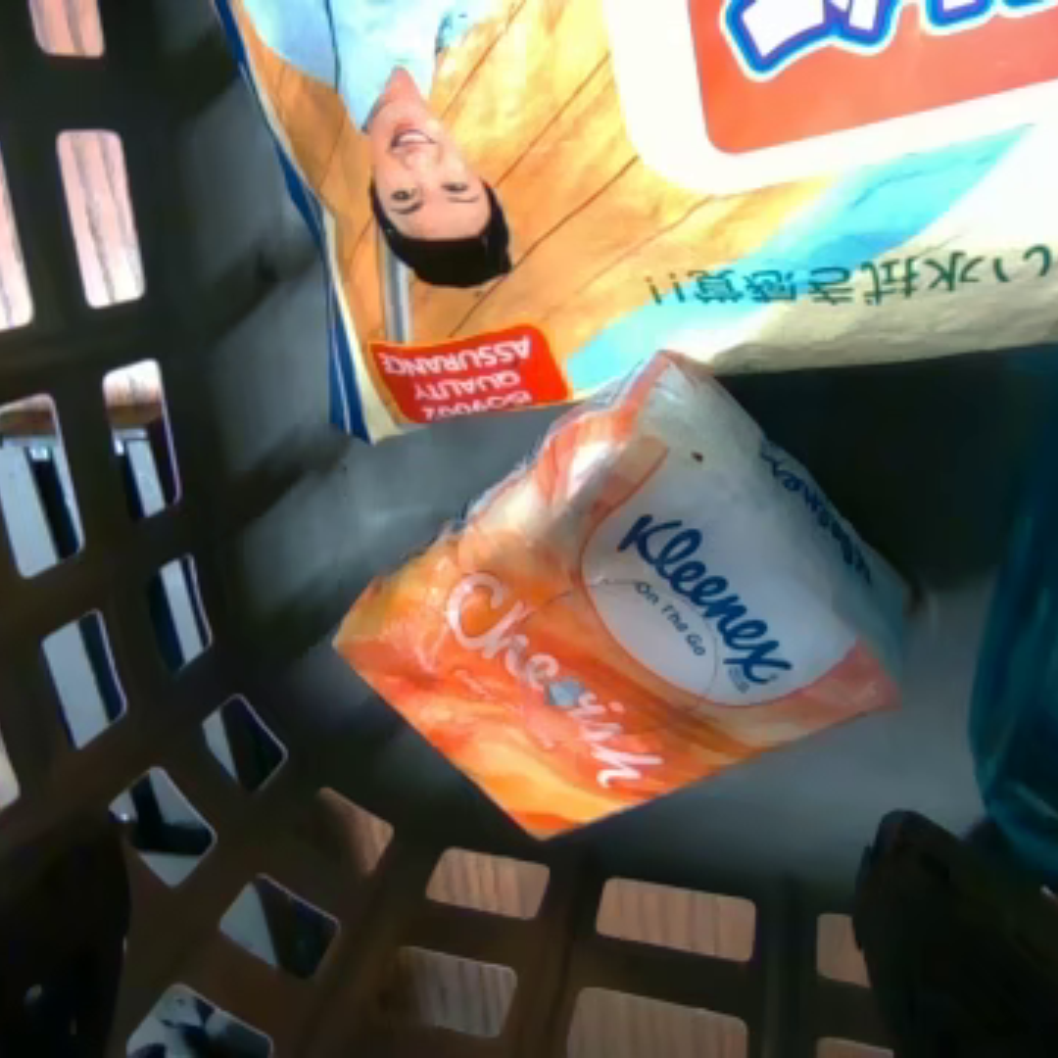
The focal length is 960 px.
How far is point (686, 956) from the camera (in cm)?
15.9
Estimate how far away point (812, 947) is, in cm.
15.8
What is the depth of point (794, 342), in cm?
12.3
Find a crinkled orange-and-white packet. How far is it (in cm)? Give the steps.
Pixel: (639, 627)
Endpoints: (503, 482), (743, 756)
Span in pixels = √((743 − 503)² + (756 − 482)²) = 364 px
Physical span ≈ 5.2 cm
Distance from the camera = focal length × physical span ÷ span in pixels = 960 × 5.2 ÷ 364 = 13.7 cm
